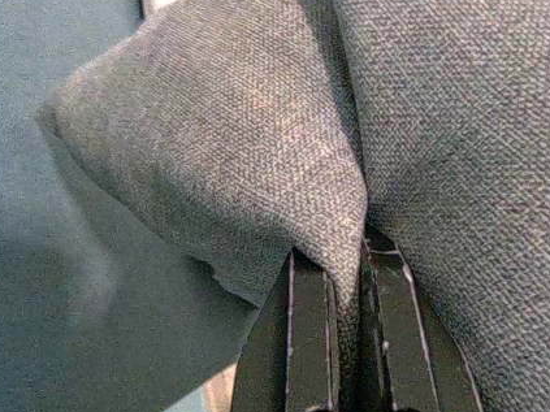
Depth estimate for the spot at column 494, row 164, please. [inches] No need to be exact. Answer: 3 inches
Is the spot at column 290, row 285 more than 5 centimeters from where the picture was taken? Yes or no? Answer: yes
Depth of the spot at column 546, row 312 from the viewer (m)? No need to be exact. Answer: 0.07 meters
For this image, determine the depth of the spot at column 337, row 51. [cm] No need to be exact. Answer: 11 centimeters
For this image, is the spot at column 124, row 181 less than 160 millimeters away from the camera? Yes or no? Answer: yes
